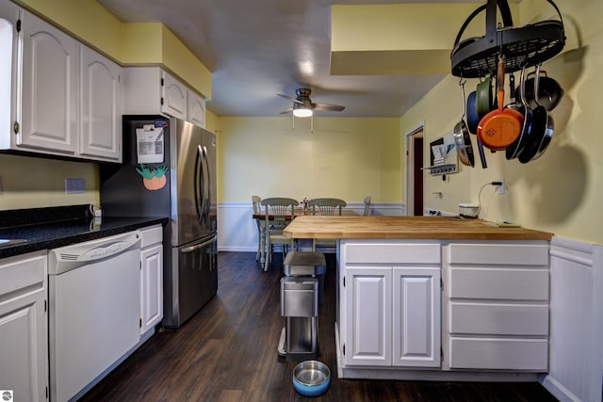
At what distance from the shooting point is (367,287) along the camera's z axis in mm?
1658

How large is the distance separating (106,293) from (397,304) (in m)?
1.69

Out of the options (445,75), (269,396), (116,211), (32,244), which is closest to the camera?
(32,244)

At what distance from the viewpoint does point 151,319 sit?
2143 mm

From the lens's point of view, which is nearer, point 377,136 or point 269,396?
point 269,396

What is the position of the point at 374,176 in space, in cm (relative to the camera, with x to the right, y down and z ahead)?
(128, -43, 503)

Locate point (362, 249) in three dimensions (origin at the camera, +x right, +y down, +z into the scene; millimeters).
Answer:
(349, 282, 1653)

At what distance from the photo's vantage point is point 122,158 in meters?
2.29

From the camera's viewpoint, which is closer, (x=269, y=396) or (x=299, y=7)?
(x=269, y=396)

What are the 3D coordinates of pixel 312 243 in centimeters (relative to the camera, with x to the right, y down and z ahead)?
(16, 61, 411)

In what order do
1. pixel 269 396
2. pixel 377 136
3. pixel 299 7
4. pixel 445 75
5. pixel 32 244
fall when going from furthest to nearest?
pixel 377 136 > pixel 445 75 > pixel 299 7 > pixel 269 396 > pixel 32 244

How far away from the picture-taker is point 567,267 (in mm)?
1508

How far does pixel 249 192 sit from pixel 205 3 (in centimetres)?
335

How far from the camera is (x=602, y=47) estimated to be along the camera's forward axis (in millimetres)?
1338

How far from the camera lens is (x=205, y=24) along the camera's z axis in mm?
2221

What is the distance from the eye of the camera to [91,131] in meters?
1.97

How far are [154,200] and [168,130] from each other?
0.57 m

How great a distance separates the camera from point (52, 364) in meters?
1.35

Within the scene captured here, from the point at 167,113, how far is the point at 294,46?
1238 mm

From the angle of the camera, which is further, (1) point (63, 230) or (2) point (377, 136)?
(2) point (377, 136)

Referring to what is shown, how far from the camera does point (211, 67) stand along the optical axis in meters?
3.00

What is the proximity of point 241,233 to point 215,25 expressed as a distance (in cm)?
347

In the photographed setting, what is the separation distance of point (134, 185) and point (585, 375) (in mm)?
3047
